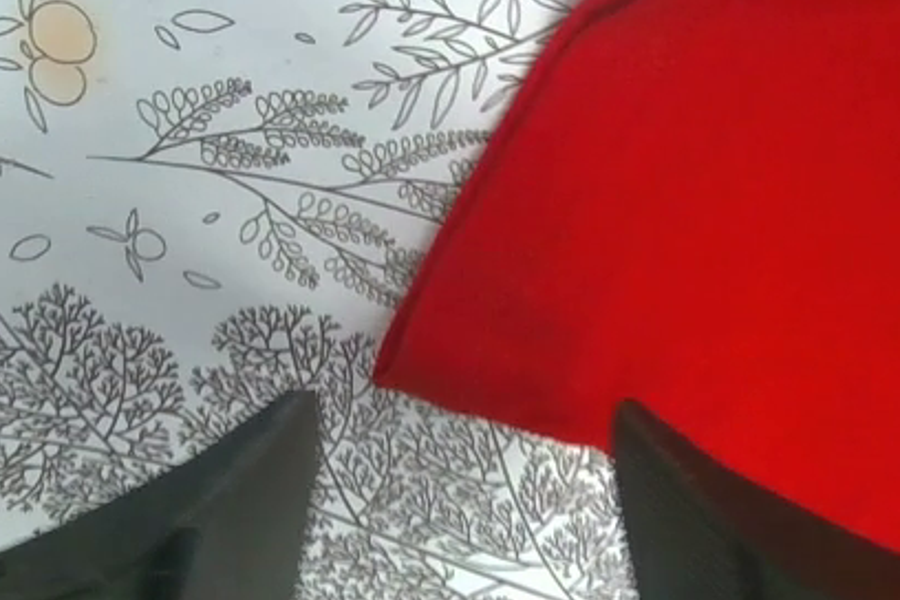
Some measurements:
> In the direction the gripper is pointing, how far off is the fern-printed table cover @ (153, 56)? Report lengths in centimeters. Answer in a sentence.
The along-axis distance from the fingertips to the fern-printed table cover @ (153, 56) works out to 3.9 centimeters.
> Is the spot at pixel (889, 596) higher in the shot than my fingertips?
No.
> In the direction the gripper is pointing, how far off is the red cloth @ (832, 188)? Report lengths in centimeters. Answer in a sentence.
The along-axis distance from the fingertips to the red cloth @ (832, 188) works out to 3.6 centimeters.
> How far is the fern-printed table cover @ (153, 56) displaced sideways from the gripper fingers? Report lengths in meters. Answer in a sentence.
Compared with the fingertips, the fern-printed table cover @ (153, 56) sits off to the side by 0.049 meters left.
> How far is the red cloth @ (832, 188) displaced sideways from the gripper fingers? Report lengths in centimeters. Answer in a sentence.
Measured sideways from the fingers, the position of the red cloth @ (832, 188) is 6.8 centimeters right.
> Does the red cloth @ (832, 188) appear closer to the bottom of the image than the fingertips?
No.
